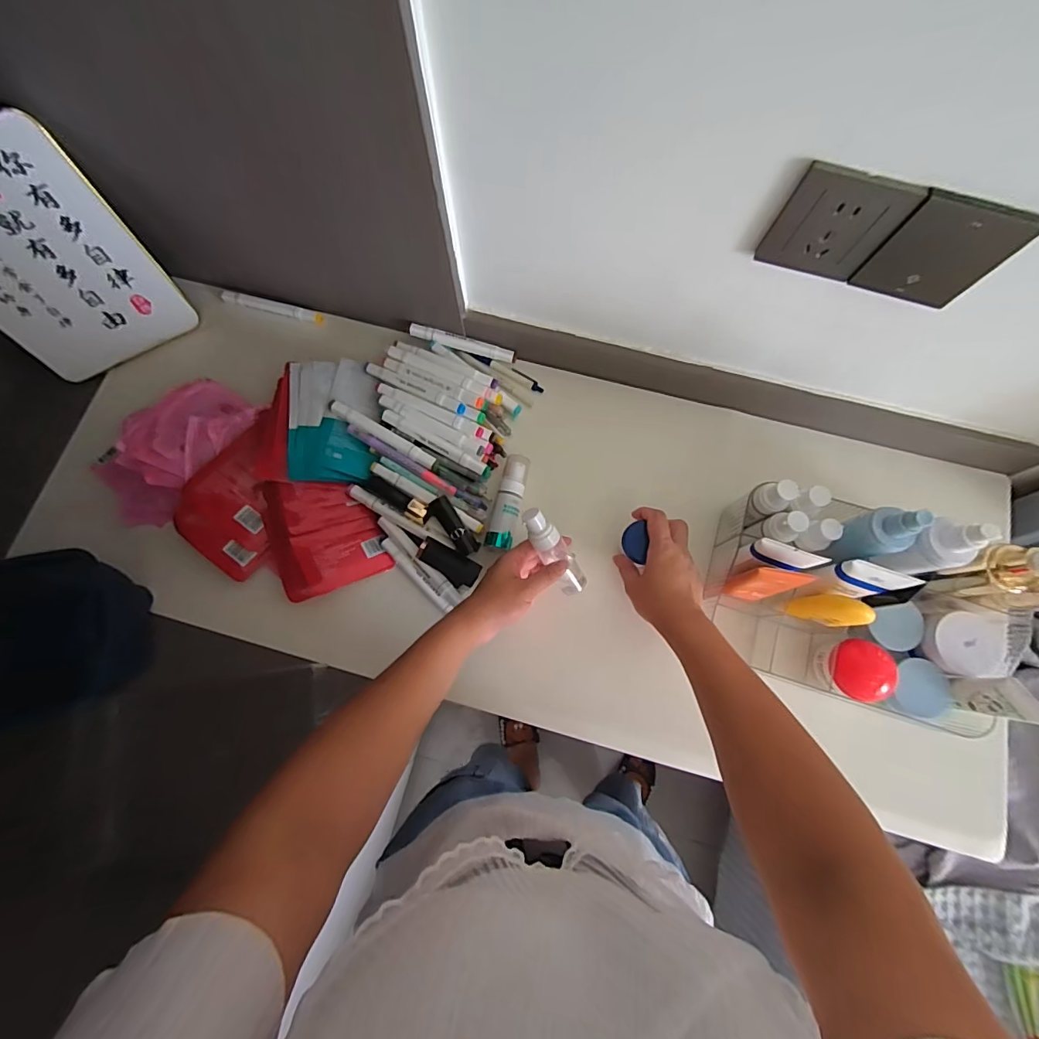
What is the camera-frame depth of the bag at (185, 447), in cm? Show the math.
Opposite edges: (228, 389), (122, 517)
Actual size across the line of sight ≈ 21.0 cm
Size in pixels = √((228 − 122)² + (517 − 389)²) = 166 px
Focal length ≈ 470 px
Distance = focal length × actual size ÷ size in pixels = 470 × 21.0 ÷ 166 = 59.5 cm
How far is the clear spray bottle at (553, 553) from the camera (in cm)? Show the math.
Opposite edges: (528, 509), (578, 593)
Actual size across the line of sight ≈ 10.7 cm
Size in pixels = √((578 − 528)² + (593 − 509)²) = 98 px
Distance = focal length × actual size ÷ size in pixels = 470 × 10.7 ÷ 98 = 51.3 cm
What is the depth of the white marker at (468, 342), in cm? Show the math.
Opposite edges: (408, 329), (515, 358)
Actual size across the line of sight ≈ 14.9 cm
Size in pixels = √((515 − 408)² + (358 − 329)²) = 111 px
Distance = focal length × actual size ÷ size in pixels = 470 × 14.9 ÷ 111 = 63.1 cm
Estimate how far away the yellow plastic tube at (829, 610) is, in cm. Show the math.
Opposite edges: (783, 610), (874, 610)
Actual size across the line of sight ≈ 9.4 cm
Size in pixels = 874 − 783 = 91 px
Distance = focal length × actual size ÷ size in pixels = 470 × 9.4 ÷ 91 = 48.5 cm
